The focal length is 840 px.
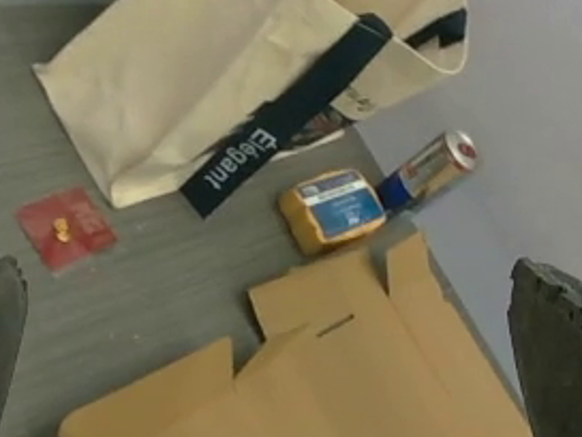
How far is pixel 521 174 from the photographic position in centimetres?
93.1

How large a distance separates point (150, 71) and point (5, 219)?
0.168 meters

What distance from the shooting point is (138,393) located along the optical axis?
600 millimetres

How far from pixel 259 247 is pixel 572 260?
0.353 m

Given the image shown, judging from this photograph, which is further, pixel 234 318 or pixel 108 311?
pixel 234 318

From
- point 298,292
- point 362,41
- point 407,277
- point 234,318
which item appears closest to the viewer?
point 362,41

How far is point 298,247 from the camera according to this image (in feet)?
2.735

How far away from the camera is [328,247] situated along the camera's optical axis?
84.5 cm

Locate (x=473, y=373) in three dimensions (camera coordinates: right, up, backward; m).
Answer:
(0.193, -0.163, -0.902)

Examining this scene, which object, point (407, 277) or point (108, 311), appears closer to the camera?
point (108, 311)

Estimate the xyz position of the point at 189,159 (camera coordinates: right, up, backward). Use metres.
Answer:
(-0.086, 0.050, -0.712)

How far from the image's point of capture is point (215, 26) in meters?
0.658

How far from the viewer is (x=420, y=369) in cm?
85.4

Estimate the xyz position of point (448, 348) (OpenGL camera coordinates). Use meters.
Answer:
(0.165, -0.136, -0.897)

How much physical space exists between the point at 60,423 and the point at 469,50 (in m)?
0.600

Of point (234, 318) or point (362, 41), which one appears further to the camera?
point (234, 318)

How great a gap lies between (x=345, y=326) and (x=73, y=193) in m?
0.290

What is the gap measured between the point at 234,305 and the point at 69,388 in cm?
18.0

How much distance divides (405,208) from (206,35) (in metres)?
0.333

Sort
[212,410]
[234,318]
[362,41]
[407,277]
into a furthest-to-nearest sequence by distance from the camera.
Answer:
1. [407,277]
2. [234,318]
3. [212,410]
4. [362,41]

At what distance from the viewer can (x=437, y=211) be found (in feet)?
3.257

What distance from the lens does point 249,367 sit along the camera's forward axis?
717 mm

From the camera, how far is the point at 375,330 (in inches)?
33.16
